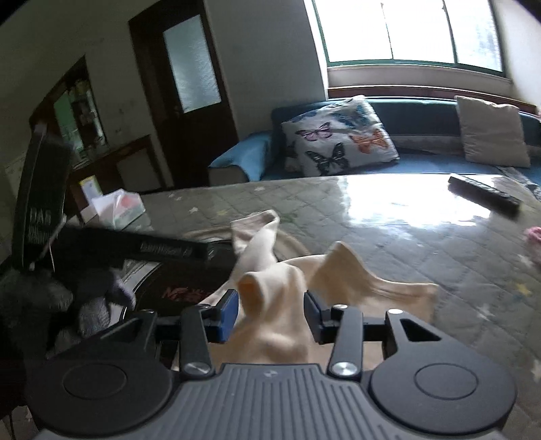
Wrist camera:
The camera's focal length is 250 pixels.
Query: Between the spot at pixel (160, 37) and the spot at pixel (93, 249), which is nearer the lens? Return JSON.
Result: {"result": "spot at pixel (93, 249)"}
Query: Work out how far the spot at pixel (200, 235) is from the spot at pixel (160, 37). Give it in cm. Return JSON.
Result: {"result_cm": 267.8}
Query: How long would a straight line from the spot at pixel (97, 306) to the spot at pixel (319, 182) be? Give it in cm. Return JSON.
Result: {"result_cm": 45.5}
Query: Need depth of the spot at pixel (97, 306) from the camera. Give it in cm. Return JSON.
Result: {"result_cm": 15.0}
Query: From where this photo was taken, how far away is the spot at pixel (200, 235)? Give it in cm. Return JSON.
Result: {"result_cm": 42.7}
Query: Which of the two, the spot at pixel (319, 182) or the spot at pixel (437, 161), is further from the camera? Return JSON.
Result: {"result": "spot at pixel (437, 161)"}
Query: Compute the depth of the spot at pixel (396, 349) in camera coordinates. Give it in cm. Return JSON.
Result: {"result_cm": 6.1}
